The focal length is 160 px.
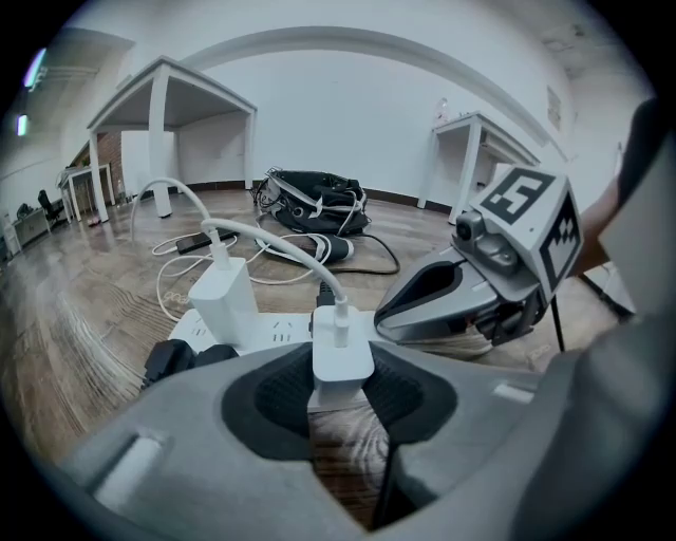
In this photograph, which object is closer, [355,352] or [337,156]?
[355,352]

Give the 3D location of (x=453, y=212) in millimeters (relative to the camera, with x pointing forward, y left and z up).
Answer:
(898, -775, 359)

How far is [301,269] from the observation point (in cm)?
28.2

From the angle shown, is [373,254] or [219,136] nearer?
[373,254]

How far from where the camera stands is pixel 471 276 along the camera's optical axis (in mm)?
104

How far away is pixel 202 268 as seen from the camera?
24.4cm

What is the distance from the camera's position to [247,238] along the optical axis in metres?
0.372

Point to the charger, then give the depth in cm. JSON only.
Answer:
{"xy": [342, 354], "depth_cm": 9.4}

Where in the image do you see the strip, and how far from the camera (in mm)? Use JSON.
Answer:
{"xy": [265, 333], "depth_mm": 133}

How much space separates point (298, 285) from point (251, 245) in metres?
0.186

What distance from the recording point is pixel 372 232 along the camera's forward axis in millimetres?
507

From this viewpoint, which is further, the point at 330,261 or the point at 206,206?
the point at 206,206

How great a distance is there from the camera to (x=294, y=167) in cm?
123.1

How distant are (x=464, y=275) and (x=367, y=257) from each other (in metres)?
0.247

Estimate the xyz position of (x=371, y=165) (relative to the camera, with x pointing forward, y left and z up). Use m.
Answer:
(1.218, -0.291, 0.868)

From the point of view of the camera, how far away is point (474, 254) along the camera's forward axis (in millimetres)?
110

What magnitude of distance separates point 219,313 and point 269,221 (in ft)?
1.581

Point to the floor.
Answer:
(95, 306)

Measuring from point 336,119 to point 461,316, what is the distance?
1547 mm

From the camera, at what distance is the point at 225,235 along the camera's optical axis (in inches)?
13.97
